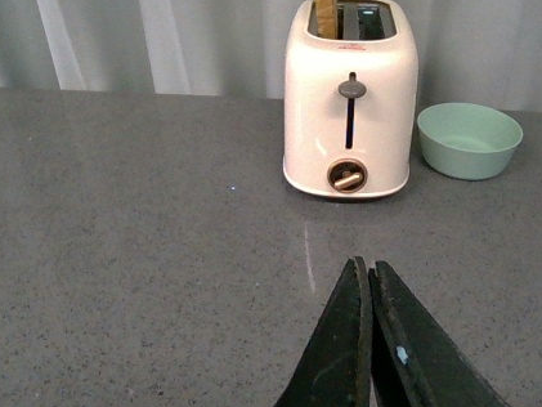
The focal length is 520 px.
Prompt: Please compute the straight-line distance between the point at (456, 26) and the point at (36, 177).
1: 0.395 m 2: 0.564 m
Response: 2

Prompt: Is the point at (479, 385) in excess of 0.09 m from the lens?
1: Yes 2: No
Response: 2

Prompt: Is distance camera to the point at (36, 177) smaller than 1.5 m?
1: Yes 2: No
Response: 1

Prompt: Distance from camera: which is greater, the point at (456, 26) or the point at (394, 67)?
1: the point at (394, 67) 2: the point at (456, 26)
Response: 2

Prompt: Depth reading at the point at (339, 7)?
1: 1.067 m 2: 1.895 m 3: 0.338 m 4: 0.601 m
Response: 4

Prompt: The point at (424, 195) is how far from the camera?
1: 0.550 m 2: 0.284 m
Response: 1

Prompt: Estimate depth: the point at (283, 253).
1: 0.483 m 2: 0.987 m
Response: 1

